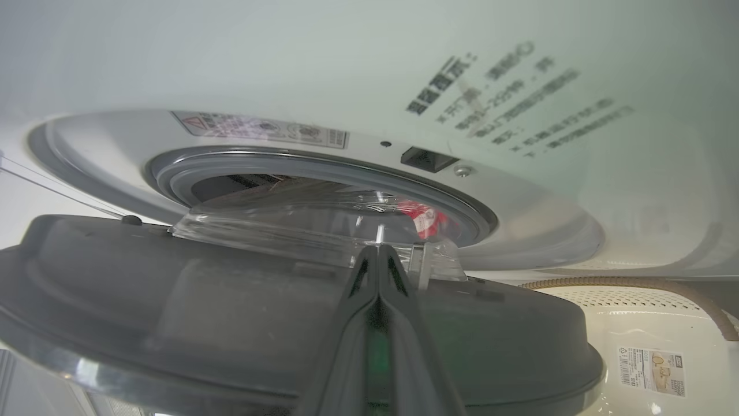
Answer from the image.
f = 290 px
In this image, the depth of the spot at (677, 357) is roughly 36.5 centimetres.
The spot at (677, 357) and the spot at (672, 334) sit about 3.7 centimetres from each other.
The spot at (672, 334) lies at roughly 36.2 centimetres from the camera.
